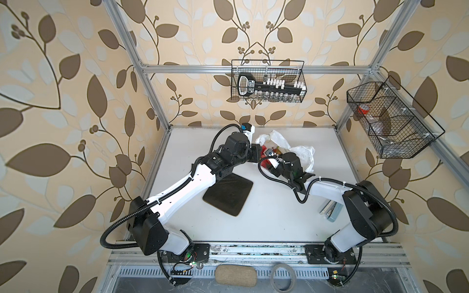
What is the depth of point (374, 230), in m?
0.44
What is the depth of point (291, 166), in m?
0.71
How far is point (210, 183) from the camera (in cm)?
51.9
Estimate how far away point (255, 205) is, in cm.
89.0
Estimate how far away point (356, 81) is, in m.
1.00
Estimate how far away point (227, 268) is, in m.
0.69
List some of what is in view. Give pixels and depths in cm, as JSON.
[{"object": "black socket tool set", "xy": [248, 86], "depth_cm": 86.3}, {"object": "grey tape roll", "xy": [293, 274], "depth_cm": 71.3}, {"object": "beige sponge block", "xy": [241, 273], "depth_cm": 67.8}, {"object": "red cup in basket", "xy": [363, 109], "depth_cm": 89.3}]
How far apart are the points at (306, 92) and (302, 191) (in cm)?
46.7
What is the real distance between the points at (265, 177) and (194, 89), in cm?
68.0
